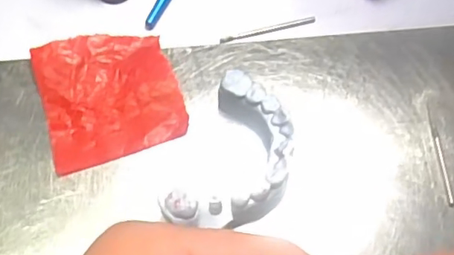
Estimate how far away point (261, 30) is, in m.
0.239
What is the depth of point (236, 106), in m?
0.195
